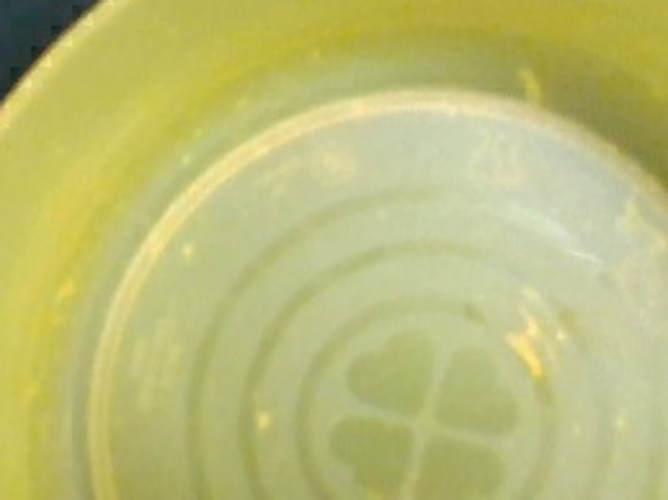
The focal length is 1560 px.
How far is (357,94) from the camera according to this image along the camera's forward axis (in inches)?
7.74

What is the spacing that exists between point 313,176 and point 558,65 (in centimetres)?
3.3

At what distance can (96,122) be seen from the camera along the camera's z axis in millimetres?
167

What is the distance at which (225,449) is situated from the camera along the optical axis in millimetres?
196

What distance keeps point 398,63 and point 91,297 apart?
0.048 meters

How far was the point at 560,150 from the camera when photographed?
20.0cm

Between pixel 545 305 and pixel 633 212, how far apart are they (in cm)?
1.6

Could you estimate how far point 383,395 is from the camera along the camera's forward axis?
19.8cm

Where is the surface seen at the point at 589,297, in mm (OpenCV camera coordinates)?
(32, 6, 201)

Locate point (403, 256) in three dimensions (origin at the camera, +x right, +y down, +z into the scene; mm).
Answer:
(9, 1, 198)

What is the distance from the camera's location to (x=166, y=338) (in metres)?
0.195

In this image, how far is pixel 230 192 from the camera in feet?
0.642

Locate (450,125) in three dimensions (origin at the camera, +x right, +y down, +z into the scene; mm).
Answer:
(14, -16, 199)

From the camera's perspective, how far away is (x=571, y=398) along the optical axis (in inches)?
7.92

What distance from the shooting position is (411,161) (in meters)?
0.198

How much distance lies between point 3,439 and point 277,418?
0.036 m

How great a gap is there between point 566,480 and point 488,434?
11mm

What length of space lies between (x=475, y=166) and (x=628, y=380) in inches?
1.29
